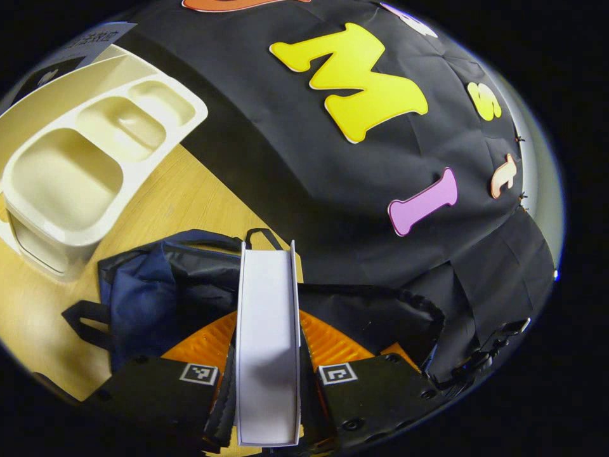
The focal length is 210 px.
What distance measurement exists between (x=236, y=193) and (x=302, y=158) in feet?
0.698

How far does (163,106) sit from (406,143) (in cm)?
55.1

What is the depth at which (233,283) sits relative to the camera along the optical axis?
252 millimetres

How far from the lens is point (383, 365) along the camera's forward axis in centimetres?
6.5

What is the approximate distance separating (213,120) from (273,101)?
140mm

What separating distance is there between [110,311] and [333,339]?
22.0cm

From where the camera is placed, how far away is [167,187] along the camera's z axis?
308 mm

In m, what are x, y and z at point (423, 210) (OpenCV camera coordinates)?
(0.387, -0.065, 0.565)

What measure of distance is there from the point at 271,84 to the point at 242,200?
363 millimetres

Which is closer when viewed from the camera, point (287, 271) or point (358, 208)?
point (287, 271)

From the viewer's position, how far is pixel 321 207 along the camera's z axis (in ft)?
1.827

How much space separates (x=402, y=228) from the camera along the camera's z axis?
58.9cm

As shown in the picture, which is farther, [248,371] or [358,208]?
[358,208]

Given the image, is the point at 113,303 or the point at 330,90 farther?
the point at 330,90

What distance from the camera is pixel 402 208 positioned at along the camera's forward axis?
55.8 cm

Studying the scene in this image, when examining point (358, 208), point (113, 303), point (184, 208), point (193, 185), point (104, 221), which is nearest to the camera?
point (104, 221)

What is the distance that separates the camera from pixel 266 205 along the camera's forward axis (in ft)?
1.838

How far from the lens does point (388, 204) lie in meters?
0.556

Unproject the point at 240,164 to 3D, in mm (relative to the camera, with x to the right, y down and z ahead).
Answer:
(-152, -181, 450)

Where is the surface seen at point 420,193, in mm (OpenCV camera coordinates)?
(364, -121, 541)

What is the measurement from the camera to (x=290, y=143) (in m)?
0.428

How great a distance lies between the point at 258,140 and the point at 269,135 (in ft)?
0.092

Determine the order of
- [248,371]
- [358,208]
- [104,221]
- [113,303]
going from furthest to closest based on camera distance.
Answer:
[358,208] → [113,303] → [104,221] → [248,371]
